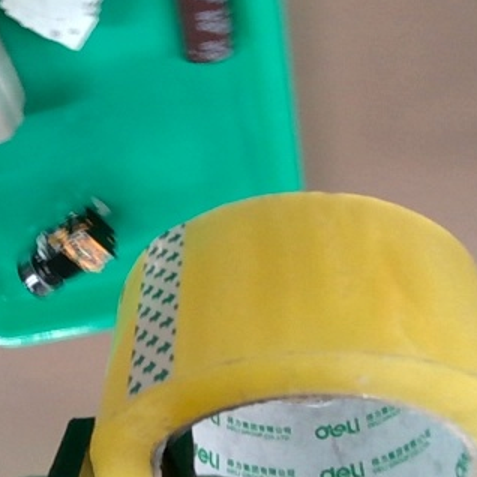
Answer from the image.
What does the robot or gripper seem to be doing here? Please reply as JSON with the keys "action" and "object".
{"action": "holding or picking up", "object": "roll of tape"}
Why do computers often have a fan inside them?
A fan moves air through the computer to carry heat away from parts such as the processor.
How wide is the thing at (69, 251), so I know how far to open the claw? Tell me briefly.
The thing at (69, 251) is approximately 3.5 centimetres in width.
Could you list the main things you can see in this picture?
Tape roll, green tray, small black-and-orange object, dark red cylinder, white items
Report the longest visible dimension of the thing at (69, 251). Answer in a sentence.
The span of the thing at (69, 251) along its longest direction is 7.3 centimetres.
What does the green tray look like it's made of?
Plastic, by the look of it
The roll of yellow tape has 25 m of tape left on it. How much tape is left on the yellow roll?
25 m
